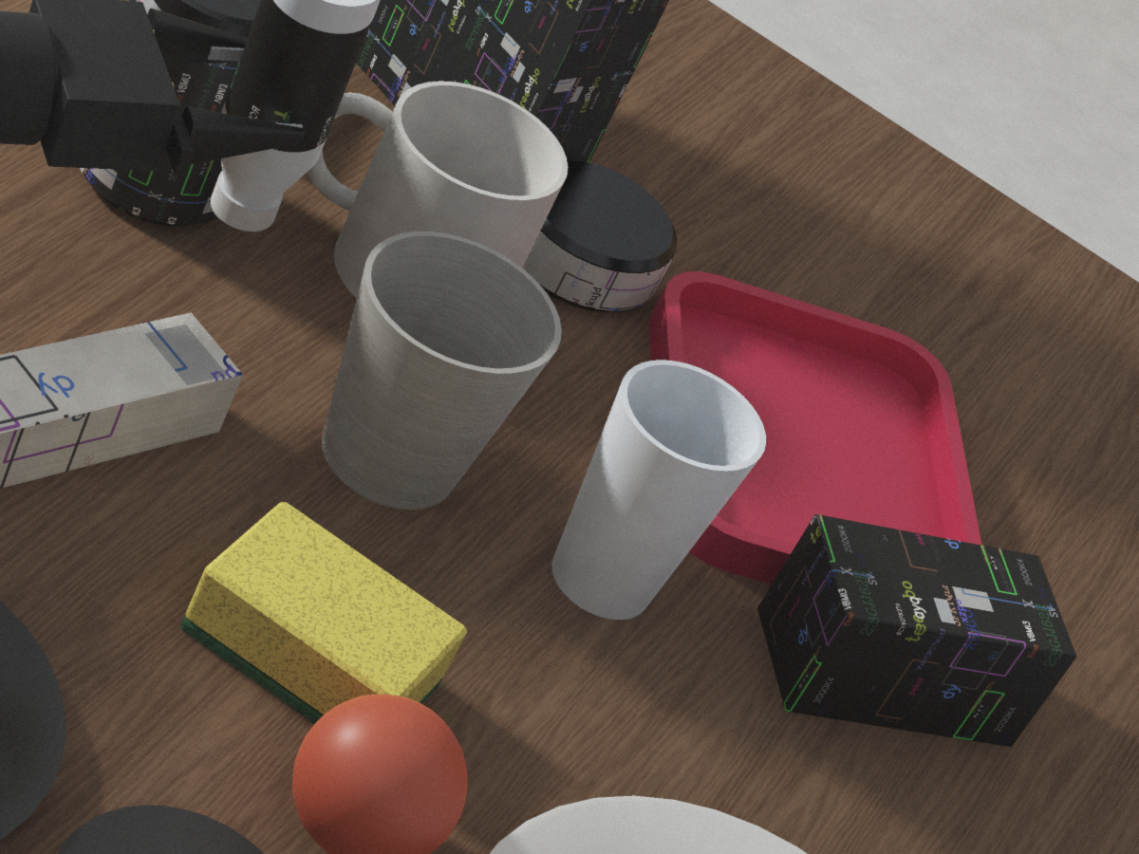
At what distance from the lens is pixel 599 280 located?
140.0 centimetres

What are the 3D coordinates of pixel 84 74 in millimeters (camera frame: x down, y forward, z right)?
(-145, 1162, -200)

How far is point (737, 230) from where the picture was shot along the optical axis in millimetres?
1526

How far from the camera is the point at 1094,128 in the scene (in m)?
3.530

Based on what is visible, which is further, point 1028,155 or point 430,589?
point 1028,155

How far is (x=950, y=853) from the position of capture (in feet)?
4.017

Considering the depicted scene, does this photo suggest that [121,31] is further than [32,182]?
No

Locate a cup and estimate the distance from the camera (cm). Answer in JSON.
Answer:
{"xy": [654, 485], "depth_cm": 119.2}

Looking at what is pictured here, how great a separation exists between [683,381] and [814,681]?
0.471ft

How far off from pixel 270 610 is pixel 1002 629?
335 mm

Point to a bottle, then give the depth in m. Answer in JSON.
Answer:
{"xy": [288, 88], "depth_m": 1.201}

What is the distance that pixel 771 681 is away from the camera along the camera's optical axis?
1.262 metres

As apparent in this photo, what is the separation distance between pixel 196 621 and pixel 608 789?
0.606 ft

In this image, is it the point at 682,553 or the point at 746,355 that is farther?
the point at 746,355

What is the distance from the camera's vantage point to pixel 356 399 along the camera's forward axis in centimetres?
122.1

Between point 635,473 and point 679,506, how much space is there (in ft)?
0.078

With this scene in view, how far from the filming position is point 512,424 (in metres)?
1.326

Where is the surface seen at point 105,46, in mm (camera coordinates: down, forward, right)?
(-159, 1180, -194)

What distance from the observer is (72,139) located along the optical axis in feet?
3.821
